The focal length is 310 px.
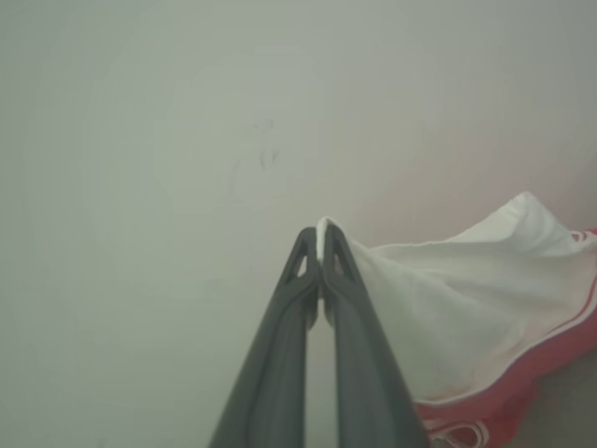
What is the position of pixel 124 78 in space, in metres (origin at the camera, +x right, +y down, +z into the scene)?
(-0.160, -0.134, 0.289)

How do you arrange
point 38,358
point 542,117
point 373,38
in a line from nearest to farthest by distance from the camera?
point 373,38 → point 542,117 → point 38,358

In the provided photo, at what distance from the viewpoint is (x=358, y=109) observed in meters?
0.292

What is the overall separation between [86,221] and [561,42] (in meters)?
0.522

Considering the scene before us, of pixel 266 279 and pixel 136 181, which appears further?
pixel 266 279

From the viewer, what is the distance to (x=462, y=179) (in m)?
0.316

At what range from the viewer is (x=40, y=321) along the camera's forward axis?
32.5 centimetres

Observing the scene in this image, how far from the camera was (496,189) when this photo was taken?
32.2cm

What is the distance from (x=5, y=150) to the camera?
283 millimetres

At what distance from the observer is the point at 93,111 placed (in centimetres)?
28.0

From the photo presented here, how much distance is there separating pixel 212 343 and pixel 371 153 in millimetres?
265

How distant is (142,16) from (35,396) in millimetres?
416

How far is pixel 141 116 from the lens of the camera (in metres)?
0.283

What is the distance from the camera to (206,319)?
1.104 ft

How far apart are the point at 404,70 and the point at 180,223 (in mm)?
267

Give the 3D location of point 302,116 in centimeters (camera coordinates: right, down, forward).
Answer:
(0.4, -10.4, 29.0)

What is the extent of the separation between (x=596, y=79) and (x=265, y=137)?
38.7 centimetres

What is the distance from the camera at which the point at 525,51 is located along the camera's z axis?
0.286m

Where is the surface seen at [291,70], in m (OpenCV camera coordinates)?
(-0.007, -0.143, 0.280)

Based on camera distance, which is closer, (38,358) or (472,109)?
(472,109)

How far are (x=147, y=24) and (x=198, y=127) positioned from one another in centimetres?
12.2

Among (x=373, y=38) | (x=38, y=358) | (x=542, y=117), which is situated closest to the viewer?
(x=373, y=38)

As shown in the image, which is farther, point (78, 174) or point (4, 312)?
point (4, 312)
